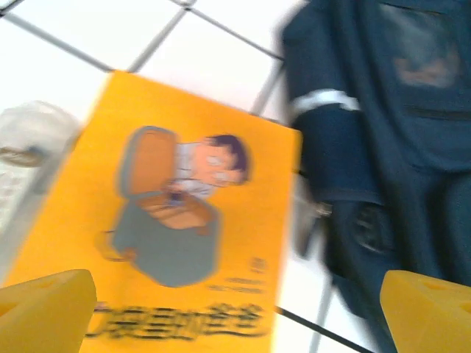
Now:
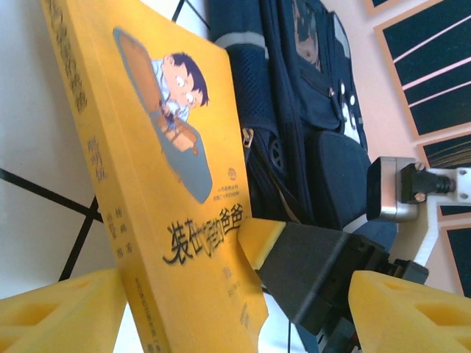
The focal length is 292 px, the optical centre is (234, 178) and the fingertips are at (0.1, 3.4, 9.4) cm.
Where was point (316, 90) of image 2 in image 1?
[450, 119]
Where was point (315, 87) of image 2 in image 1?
[447, 116]
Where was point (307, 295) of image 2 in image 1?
out of view
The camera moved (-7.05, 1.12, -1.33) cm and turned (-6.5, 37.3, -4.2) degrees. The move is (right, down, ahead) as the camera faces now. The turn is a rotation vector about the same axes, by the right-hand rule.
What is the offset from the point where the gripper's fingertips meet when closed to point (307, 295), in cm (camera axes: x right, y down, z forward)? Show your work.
Same point in image 1: out of view, so can't triangulate
Depth ≈ 15.9 cm
Right of the camera = (x - centre x) × depth / focal length = (307 - 234) × 15.9 / 292 = 4.0 cm
Down from the camera = (y - centre y) × depth / focal length = (295 - 178) × 15.9 / 292 = 6.4 cm
Offset = (right, down, depth) - fingertips = (4.0, 6.4, 15.9) - (0.1, 3.4, 9.4) = (3.9, 3.0, 6.5) cm
Would the fingertips close on that exact spot? no
